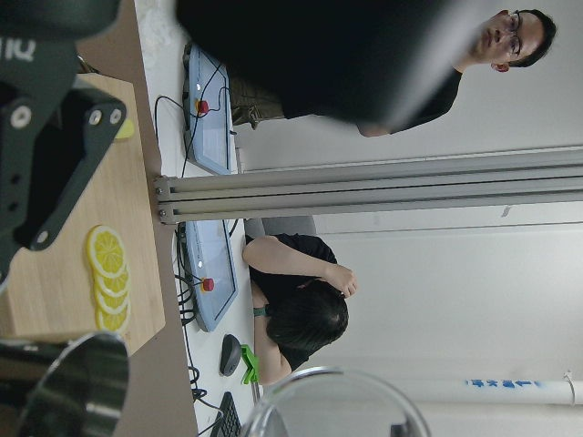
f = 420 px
<question>Which object, pixel x=552, y=361 or pixel x=352, y=284, has more distance to the camera?</question>
<answer>pixel x=552, y=361</answer>
<question>Tell me the distance between the camera and pixel x=170, y=377. Give it in mm.</question>
<answer>629</answer>
<question>What's the distance to pixel x=199, y=345 from the camera position in mm?</question>
<answer>965</answer>
<question>How much deeper does pixel x=518, y=127 sit in the image than pixel x=333, y=16 in mm?</question>
<answer>2125</answer>
<question>I need the actual distance from pixel x=352, y=284 to pixel x=518, y=127, not the on-screen one. Give it in mm.</question>
<answer>1544</answer>
